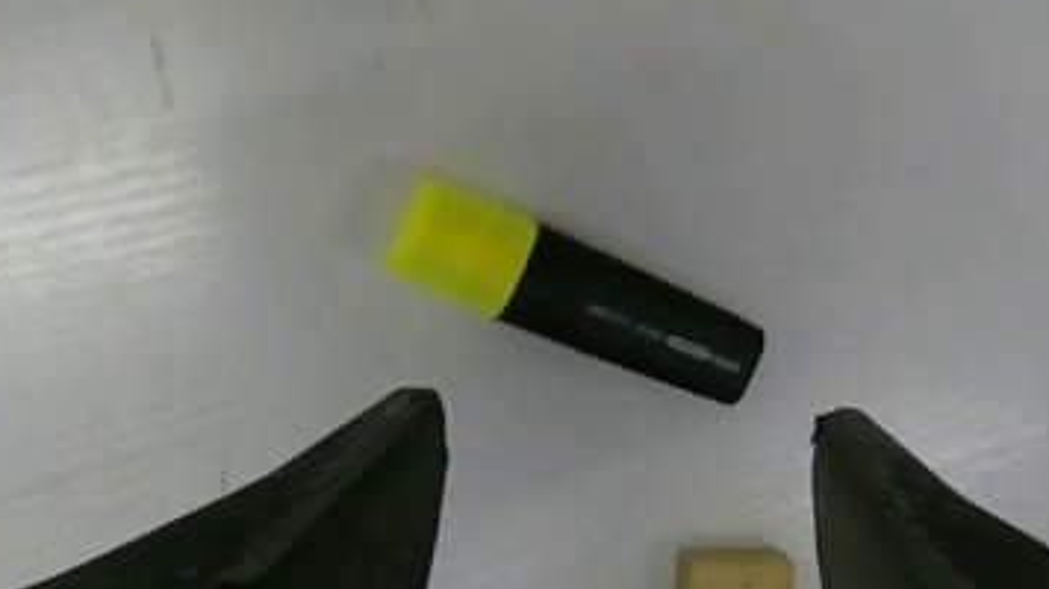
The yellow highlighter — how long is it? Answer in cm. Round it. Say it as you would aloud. Ten centimetres
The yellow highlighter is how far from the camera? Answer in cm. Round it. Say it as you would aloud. Twenty-nine centimetres
